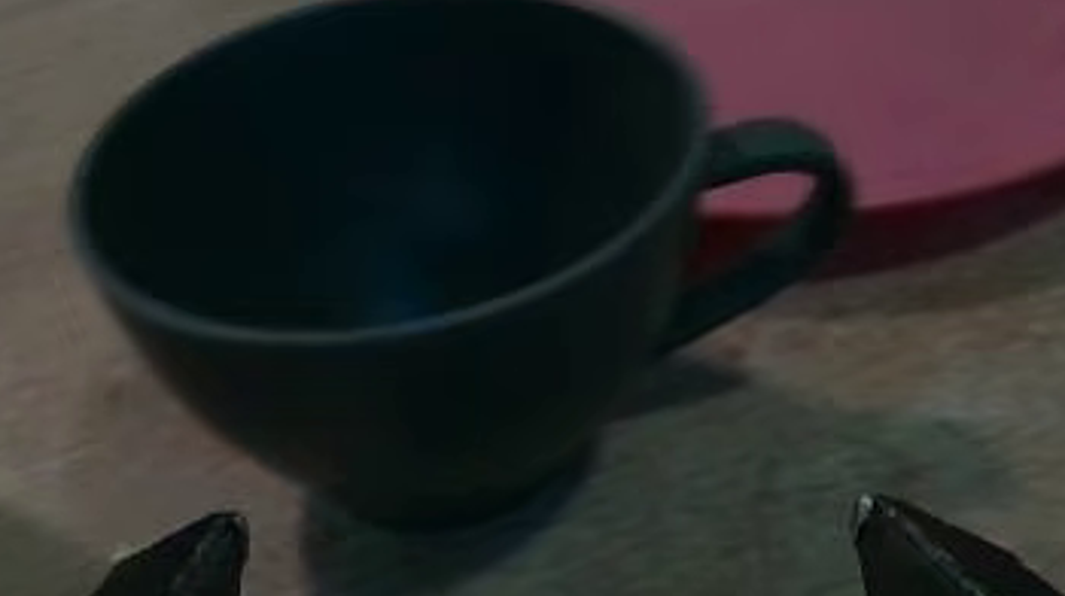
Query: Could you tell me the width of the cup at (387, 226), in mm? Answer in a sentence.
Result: The real-world width of the cup at (387, 226) is close to 92 millimeters.
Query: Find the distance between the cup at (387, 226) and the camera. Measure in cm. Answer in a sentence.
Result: From the lens, the cup at (387, 226) is about 23 centimeters away.
